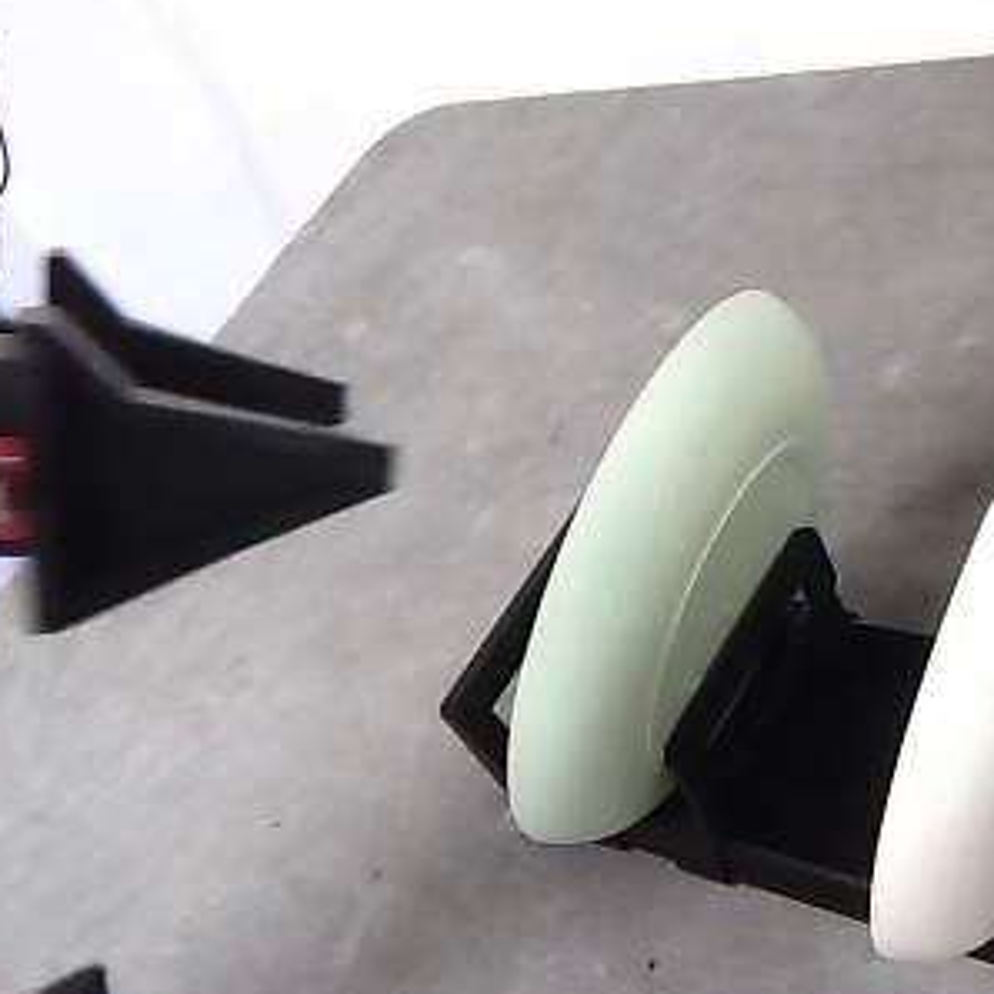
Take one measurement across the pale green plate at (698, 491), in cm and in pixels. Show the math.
True size ~ 18.0 cm
Edges: (528, 831), (795, 316)
Size in pixels = sqrt((795 - 528)**2 + (831 - 316)**2) = 580 px
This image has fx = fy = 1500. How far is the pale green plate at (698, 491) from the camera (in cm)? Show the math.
Distance = focal length * true size / size in pixels = 1500 * 18.0 / 580 = 46.6 cm
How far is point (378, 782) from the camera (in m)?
0.671
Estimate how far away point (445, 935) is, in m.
0.600
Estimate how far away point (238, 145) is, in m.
1.217
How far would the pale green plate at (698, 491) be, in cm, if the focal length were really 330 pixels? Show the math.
Distance = focal length * true size / size in pixels = 330 * 18.0 / 580 = 10.2 cm
